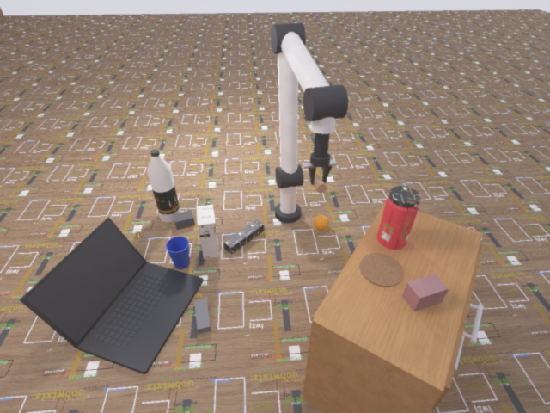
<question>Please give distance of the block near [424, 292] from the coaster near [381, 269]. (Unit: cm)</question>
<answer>~11.6 cm</answer>
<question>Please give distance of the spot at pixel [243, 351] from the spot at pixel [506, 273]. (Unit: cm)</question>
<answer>~96.6 cm</answer>
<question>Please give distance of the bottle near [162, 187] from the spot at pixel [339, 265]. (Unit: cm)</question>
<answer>~72.7 cm</answer>
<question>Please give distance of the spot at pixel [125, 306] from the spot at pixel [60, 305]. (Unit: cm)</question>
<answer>~18.3 cm</answer>
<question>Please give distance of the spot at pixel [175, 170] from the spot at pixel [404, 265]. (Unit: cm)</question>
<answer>~127.3 cm</answer>
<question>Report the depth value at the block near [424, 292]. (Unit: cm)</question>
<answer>It's about 67.1 cm away.</answer>
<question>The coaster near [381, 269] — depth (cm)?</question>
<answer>Roughly 77.0 cm.</answer>
